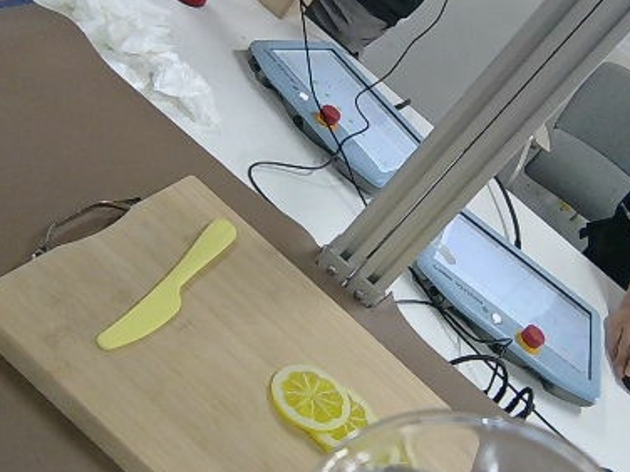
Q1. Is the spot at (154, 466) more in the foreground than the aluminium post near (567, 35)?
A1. yes

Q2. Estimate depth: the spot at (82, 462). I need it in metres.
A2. about 0.460 m

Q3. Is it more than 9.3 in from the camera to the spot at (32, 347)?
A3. yes

